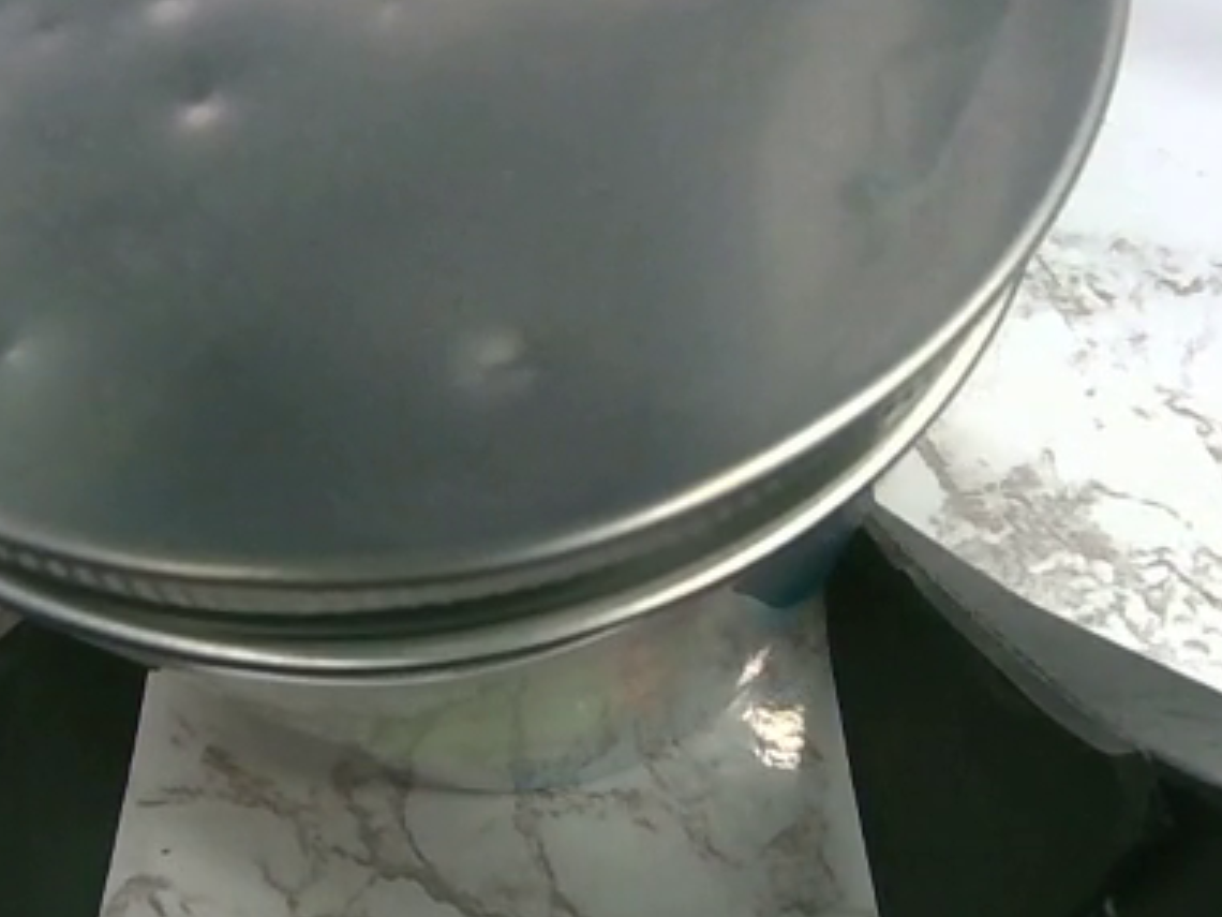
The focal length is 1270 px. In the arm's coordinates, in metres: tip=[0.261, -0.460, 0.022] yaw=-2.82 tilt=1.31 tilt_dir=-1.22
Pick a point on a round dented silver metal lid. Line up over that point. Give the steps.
Round dented silver metal lid: at (342, 101)
Spot straight below the gripper: (493, 538)
Error right in the image ~ 0.003 m
Error up in the image ~ -0.007 m, ignoring height (the point only appears above the landing spot because of the viewpoint)
Image right, in the arm's axes = (cos(yaw), sin(yaw)) = (cos(-2.82), sin(-2.82)) = (-0.949, -0.316)
Image up, in the arm's axes = (-sin(yaw), cos(yaw)) = (0.316, -0.949)
Move = error right * image right + error up * image up = 0.003 * (-0.949, -0.316) + (-0.007) * (0.316, -0.949) = (-0.005, 0.006) m
Target = tip + move = (0.261, -0.460) + (-0.005, 0.006) = (0.256, -0.454) m
Length of the move = sqrt((-0.005)**2 + 0.006**2) = 0.008 m
Lined up before the move (within 0.02 m)? 0.008 < 0.02, so yes
